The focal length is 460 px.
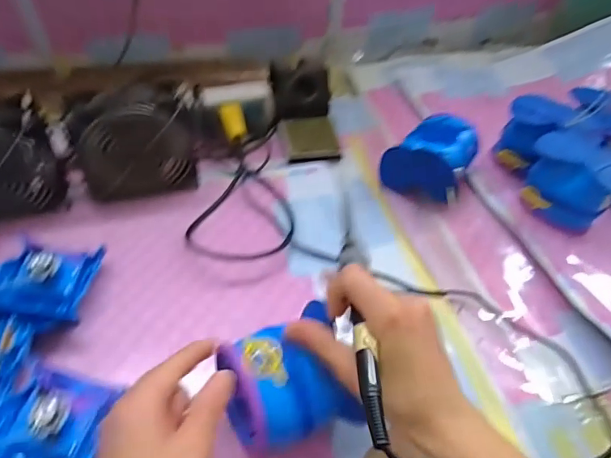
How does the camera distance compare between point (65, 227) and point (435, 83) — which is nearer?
point (65, 227)

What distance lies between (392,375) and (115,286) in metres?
0.282

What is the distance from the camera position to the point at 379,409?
26.1 centimetres

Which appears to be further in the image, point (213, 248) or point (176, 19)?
point (176, 19)

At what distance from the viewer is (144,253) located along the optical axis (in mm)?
461

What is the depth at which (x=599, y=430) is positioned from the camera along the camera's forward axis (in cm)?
37.9

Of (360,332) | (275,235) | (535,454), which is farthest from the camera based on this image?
(275,235)

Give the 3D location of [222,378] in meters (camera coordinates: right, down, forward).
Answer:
(-0.054, 0.097, 0.299)

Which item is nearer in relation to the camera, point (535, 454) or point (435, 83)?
point (535, 454)

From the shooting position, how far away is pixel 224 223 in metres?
0.491

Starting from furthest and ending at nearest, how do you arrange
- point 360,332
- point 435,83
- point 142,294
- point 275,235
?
point 435,83, point 275,235, point 142,294, point 360,332

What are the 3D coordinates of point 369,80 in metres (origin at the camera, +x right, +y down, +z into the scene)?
(0.096, -0.224, 0.701)

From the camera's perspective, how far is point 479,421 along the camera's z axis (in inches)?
11.28

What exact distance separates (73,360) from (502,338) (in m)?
0.381

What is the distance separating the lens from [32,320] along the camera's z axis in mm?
363

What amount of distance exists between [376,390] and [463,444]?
61 mm

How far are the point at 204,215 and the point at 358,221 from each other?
169 mm

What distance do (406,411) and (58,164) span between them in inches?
16.36

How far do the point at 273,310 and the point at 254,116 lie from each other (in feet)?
0.886

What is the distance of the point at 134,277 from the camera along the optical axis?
0.444 metres

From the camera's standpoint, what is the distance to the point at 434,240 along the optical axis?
1.668 ft

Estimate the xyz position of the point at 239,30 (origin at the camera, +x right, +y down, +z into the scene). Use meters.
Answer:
(-0.105, -0.317, 0.736)

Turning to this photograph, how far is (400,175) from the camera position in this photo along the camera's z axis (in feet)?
1.757
